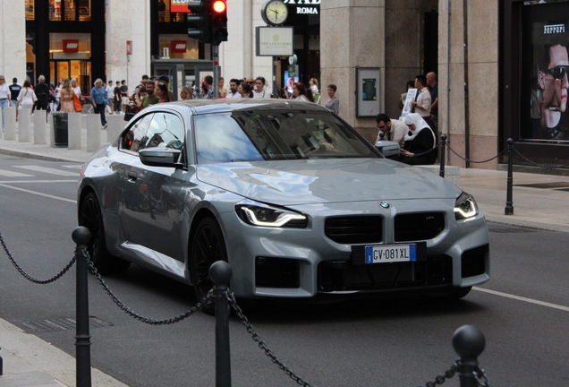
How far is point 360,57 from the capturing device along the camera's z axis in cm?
2594

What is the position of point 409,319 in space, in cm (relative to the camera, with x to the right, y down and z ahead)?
(89, 90, 756)

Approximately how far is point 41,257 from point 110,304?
97.4 inches

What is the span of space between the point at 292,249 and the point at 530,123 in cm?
1502

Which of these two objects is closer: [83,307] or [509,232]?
[83,307]

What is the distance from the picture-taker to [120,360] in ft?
21.7

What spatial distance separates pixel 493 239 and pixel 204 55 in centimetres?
5141

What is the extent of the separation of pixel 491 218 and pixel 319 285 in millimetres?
7254

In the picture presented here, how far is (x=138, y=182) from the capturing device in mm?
8883

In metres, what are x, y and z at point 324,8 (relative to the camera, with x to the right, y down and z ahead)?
(1.00, -4.65, 26.59)

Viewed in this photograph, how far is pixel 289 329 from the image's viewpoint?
287 inches

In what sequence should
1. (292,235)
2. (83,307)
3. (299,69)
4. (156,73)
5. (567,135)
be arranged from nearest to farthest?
(83,307) < (292,235) < (567,135) < (156,73) < (299,69)

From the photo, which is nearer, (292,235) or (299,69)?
(292,235)

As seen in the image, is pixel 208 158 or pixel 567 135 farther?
pixel 567 135

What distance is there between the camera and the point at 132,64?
5572cm

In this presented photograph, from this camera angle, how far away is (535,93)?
2106cm

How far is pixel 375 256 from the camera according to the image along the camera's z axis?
23.5 ft

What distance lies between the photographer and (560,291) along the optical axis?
880 cm

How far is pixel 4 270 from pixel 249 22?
4711 centimetres

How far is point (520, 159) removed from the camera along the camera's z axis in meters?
21.1

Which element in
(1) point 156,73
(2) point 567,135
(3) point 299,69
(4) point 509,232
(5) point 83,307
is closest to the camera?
(5) point 83,307

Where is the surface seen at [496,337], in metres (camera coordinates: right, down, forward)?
(1.41, 0.95, 7.02)

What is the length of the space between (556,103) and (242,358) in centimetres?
1528
